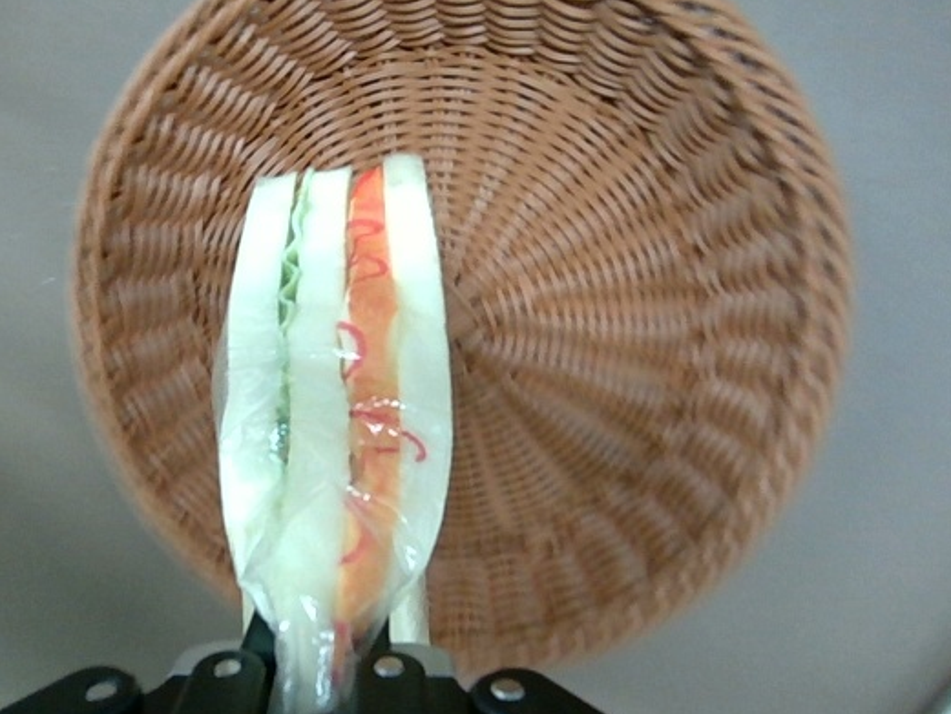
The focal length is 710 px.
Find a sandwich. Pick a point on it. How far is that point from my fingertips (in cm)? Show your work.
Where the fingertips would meet: at (330, 610), depth ~ 16.3 cm
Sandwich: at (336, 428), depth ~ 14.9 cm
Ahead = object depth - fingertip depth = 14.9 - 16.3 = -1.4 cm
Right of the fingertips ~ 0.2 cm
Down from the fingertips ~ -4.3 cm
Distance = sqrt(ahead**2 + right**2 + down**2) = sqrt((-1.4)**2 + 0.2**2 + (-4.3)**2) = 4.5 cm
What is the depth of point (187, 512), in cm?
31.0
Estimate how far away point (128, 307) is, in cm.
29.9
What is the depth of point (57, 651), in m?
0.396
